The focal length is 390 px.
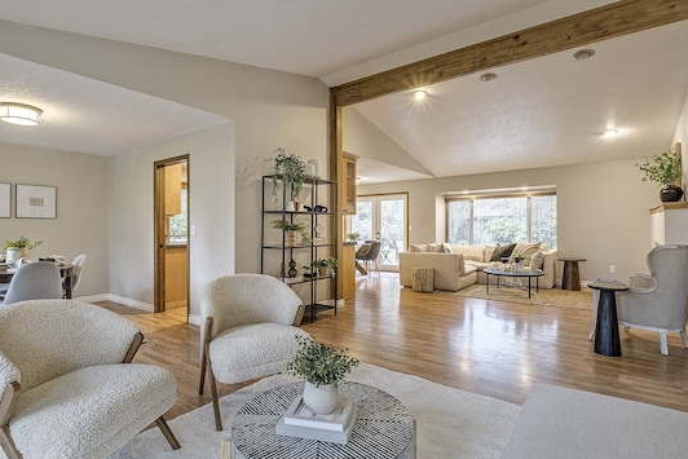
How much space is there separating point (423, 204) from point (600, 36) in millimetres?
6165

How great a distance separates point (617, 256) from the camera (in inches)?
295

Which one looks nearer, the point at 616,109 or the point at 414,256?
the point at 616,109

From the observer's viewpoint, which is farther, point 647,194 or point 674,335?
point 647,194

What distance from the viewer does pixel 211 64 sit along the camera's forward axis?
12.8 feet

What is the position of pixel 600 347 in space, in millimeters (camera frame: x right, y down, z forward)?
(2212, 1019, 3583)

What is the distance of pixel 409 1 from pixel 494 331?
330 cm

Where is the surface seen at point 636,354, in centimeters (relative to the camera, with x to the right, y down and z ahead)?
(250, 108, 357)

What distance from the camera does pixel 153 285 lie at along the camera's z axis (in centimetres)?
506

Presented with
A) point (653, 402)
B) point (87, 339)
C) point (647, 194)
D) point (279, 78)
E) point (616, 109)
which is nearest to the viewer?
point (87, 339)

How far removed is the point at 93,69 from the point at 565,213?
809 cm

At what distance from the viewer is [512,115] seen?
6.03 meters

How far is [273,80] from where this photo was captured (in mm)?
4536

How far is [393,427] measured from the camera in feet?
5.18

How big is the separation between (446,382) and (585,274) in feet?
20.2

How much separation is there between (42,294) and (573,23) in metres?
5.22

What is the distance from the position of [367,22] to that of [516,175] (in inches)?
240

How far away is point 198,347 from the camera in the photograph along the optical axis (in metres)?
3.58

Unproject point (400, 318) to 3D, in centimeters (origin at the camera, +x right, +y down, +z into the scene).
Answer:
(67, 109, 486)

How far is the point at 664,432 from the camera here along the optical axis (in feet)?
7.11

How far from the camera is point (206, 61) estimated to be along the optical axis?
3850 mm

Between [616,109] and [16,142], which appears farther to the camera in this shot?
[616,109]

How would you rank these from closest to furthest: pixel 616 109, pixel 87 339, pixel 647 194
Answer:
pixel 87 339, pixel 616 109, pixel 647 194
